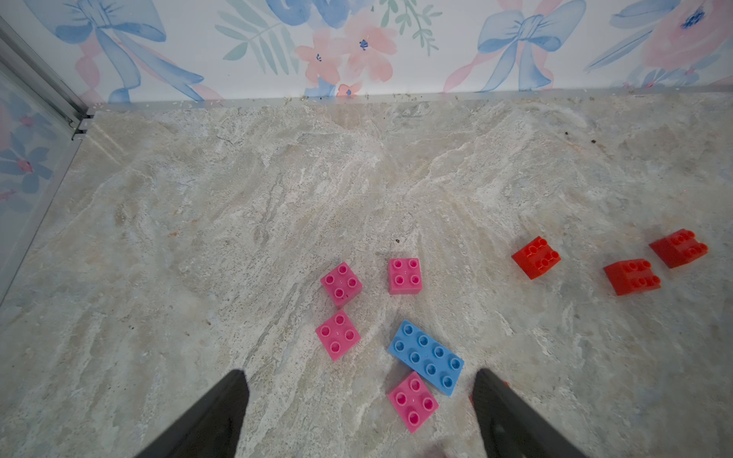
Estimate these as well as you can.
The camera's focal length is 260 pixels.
(1) If this photo is mirrored horizontally, which side of the blue brick seen at (418, 350) will the long red block seen at (632, 277) be on, right or left?
Solution: left
(2) If the camera pans steadily, which direction, right or left, makes the long red block seen at (632, 277) drop out of view soonest?
Solution: left
